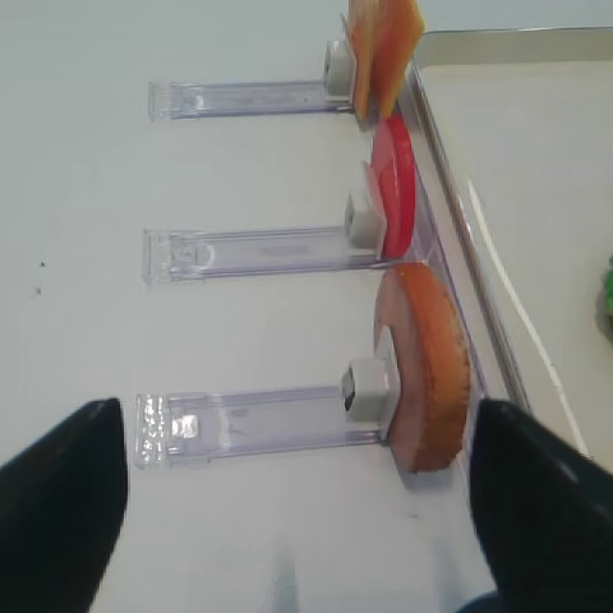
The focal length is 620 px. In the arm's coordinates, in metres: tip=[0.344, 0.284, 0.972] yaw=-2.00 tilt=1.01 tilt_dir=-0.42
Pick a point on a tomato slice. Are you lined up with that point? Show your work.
Tomato slice: at (395, 190)
Where the gripper would land if lowered straight down: (299, 605)
Gap right in the picture ≈ 0.055 m
Gap up in the picture ≈ 0.195 m
Picture right, in the arm's axes = (cos(yaw), sin(yaw)) = (cos(-2.00), sin(-2.00)) = (-0.416, -0.909)
Picture up, in the arm's axes = (-sin(yaw), cos(yaw)) = (0.909, -0.416)
Move = gap right × picture right + gap up × picture up = 0.055 × (-0.416, -0.909) + 0.195 × (0.909, -0.416) = (0.154, -0.131) m
Goal = tip + move = (0.344, 0.284) + (0.154, -0.131) = (0.498, 0.153) m
Distance to move = √(0.154² + (-0.131)²) = 0.202 m
Lined up (within 0.02 m)? 0.202 ≥ 0.02, so no
